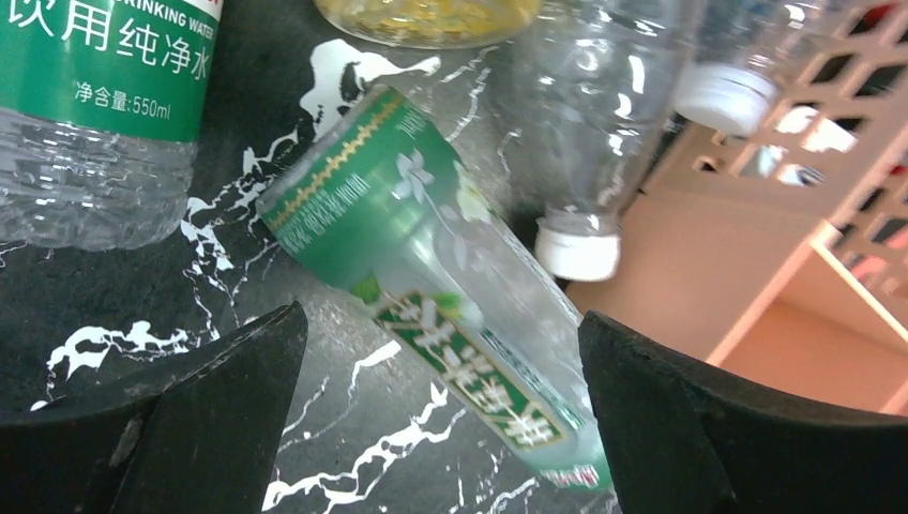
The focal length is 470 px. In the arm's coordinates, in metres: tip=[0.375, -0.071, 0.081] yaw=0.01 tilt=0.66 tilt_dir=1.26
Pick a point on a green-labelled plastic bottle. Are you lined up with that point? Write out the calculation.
Green-labelled plastic bottle: at (450, 290)
Where the gripper would land if it went straight down: (439, 319)
Gap right in the image ≈ 0.003 m
Gap up in the image ≈ 0.011 m
Image right, in the arm's axes = (cos(yaw), sin(yaw)) = (cos(0.01), sin(0.01)) = (1.000, 0.010)
Image up, in the arm's axes = (-sin(yaw), cos(yaw)) = (-0.010, 1.000)
Move = gap right · image right + gap up · image up = 0.003 · (1.000, 0.010) + 0.011 · (-0.010, 1.000) = (0.003, 0.011) m
Goal = tip + move = (0.375, -0.071) + (0.003, 0.011) = (0.378, -0.060) m
Distance to move = √(0.003² + 0.011²) = 0.011 m
Lined up (within 0.02 m)? 0.011 < 0.02, so yes
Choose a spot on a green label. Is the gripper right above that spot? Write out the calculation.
Green label: at (97, 107)
Where the gripper would land if it went straight down: (439, 319)
Gap right in the image ≈ -0.086 m
Gap up in the image ≈ 0.065 m
Image right, in the arm's axes = (cos(yaw), sin(yaw)) = (cos(0.01), sin(0.01)) = (1.000, 0.010)
Image up, in the arm's axes = (-sin(yaw), cos(yaw)) = (-0.010, 1.000)
Move = gap right · image right + gap up · image up = -0.086 · (1.000, 0.010) + 0.065 · (-0.010, 1.000) = (-0.087, 0.064) m
Goal = tip + move = (0.375, -0.071) + (-0.087, 0.064) = (0.288, -0.007) m
Distance to move = √((-0.087)² + 0.064²) = 0.108 m
Lined up (within 0.02 m)? 0.108 ≥ 0.02, so no
